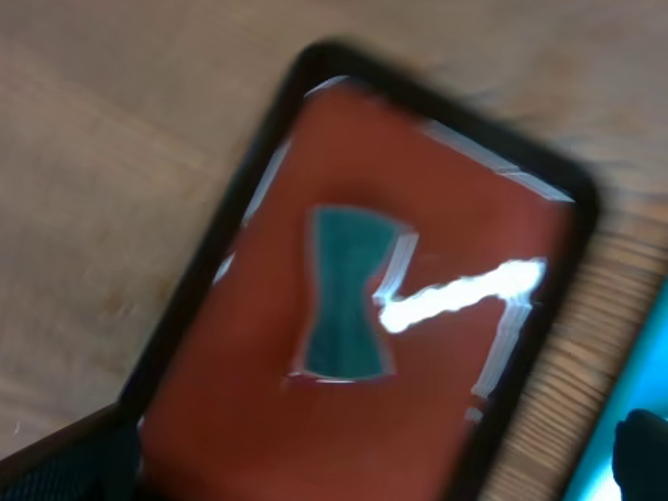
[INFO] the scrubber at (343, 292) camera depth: 26.3cm
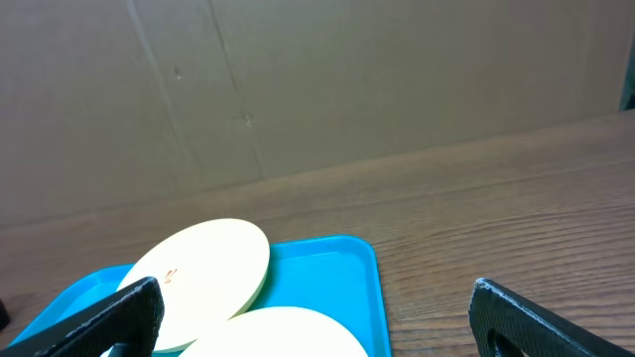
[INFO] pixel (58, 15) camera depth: 54.3cm
